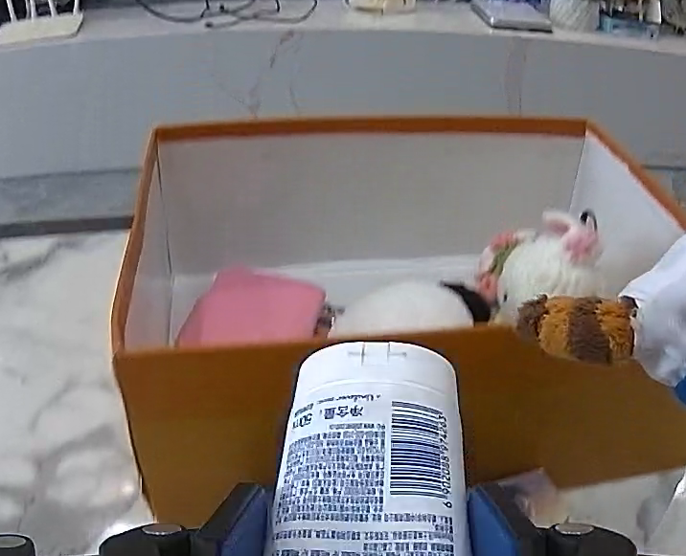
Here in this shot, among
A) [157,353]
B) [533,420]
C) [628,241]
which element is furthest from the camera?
[628,241]

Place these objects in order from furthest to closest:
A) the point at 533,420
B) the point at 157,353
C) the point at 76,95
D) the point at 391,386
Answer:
the point at 76,95 → the point at 533,420 → the point at 157,353 → the point at 391,386

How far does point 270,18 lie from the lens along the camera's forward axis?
1.417m

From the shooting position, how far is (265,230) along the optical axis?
0.480 metres

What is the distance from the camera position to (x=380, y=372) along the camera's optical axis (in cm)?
16.8

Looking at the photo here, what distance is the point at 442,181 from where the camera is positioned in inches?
18.73

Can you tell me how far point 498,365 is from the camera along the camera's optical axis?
0.943 feet

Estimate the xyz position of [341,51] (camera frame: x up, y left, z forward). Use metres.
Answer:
(0.464, 0.005, 1.413)

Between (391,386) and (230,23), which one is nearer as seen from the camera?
(391,386)

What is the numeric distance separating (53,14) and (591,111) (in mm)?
1229

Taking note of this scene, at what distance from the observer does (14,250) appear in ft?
1.724

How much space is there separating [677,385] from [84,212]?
1.366m

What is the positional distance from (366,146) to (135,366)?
0.243 meters

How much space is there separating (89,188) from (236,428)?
50.52 inches

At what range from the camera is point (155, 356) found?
0.261 meters

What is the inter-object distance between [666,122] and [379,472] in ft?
5.472

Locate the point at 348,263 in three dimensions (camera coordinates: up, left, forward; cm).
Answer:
(1.0, -0.4, 50.4)

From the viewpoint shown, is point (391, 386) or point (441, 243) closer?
point (391, 386)

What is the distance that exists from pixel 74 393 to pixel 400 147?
0.255m

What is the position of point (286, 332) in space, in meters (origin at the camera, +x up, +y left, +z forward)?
(-0.032, 0.033, 0.415)

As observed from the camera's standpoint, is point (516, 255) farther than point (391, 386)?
Yes

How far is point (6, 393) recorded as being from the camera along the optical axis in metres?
0.398

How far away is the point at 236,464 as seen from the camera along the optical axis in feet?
0.985
